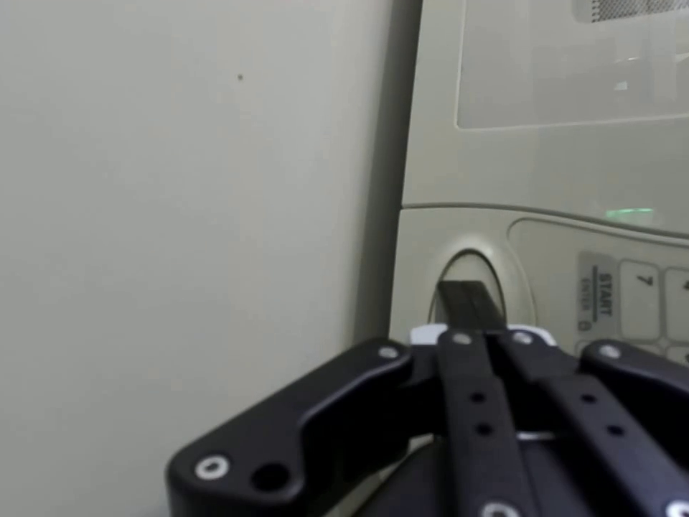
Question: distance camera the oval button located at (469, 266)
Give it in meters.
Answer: Approx. 0.182 m.

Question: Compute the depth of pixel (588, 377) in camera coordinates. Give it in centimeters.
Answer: Approx. 10.3 cm.

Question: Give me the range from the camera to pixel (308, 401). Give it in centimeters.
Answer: Approx. 10.2 cm.

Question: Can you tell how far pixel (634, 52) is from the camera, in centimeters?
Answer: Approx. 18.6 cm.

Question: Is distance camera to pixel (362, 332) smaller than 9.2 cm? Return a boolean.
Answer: False

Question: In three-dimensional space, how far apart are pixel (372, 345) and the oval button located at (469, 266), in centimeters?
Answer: Approx. 7.3 cm.

